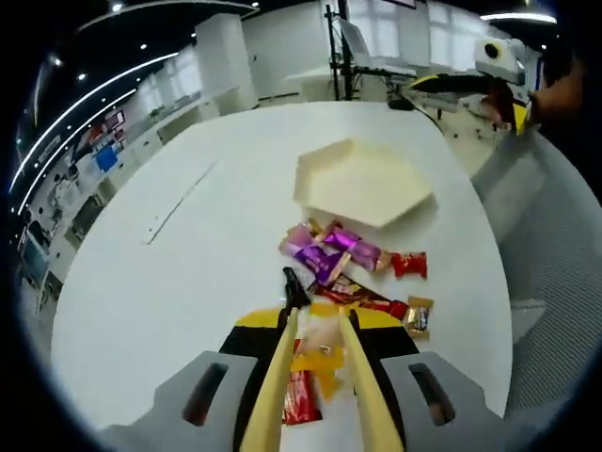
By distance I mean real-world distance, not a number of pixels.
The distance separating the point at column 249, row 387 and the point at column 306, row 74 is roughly 247.5 cm.
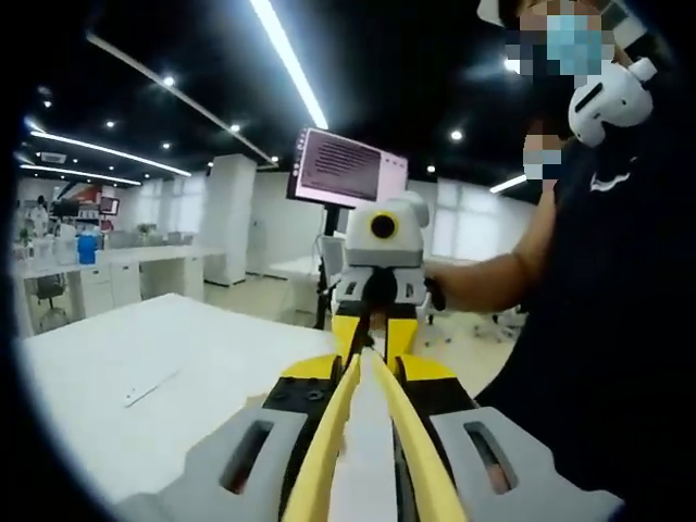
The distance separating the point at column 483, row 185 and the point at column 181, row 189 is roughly 741.5 cm.
